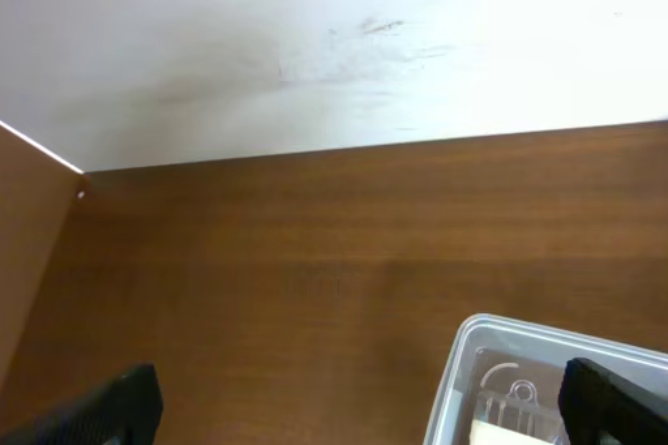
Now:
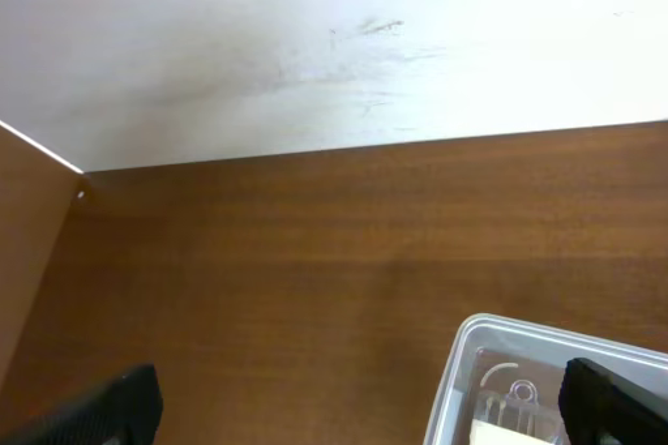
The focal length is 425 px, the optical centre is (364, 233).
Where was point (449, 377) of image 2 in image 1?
[449, 377]
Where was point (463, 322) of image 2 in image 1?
[463, 323]
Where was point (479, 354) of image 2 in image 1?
[479, 354]
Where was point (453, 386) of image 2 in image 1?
[453, 386]
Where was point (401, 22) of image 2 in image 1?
[401, 22]
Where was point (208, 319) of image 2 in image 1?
[207, 318]
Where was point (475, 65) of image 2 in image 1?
[475, 66]
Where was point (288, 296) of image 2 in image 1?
[288, 296]
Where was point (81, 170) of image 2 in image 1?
[81, 170]
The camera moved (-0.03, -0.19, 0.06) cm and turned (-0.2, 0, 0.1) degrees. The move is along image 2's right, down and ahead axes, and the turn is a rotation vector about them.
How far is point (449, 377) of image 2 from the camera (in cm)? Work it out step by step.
In image 1: (449, 377)
Lens distortion: small
Corrected for the turn = (449, 377) rotated by (0.2, 0, -0.1) degrees = (449, 375)
Shift in y = 375 - 377 = -2 px, too small to triangulate
Estimated depth ~ 39.4 cm
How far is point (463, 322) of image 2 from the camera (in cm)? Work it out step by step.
In image 1: (463, 323)
Lens distortion: small
Corrected for the turn = (463, 323) rotated by (0.2, 0, -0.1) degrees = (463, 321)
Shift in y = 321 - 322 = -1 px, too small to triangulate
Estimated depth ~ 40.9 cm
